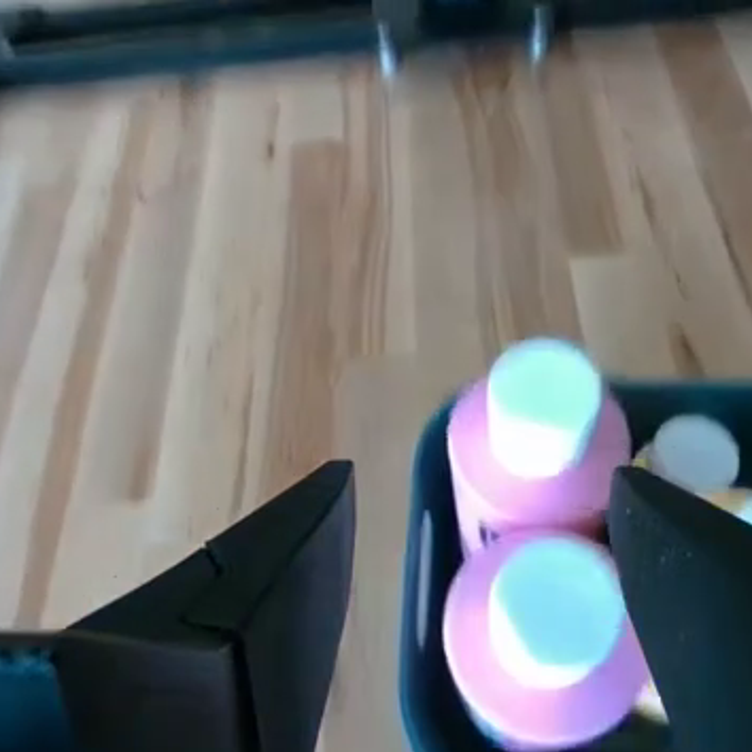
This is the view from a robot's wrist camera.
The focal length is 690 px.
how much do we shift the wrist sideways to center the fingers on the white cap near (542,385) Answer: That's 1.7 cm right.
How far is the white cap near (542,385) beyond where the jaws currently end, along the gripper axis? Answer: About 5.8 cm.
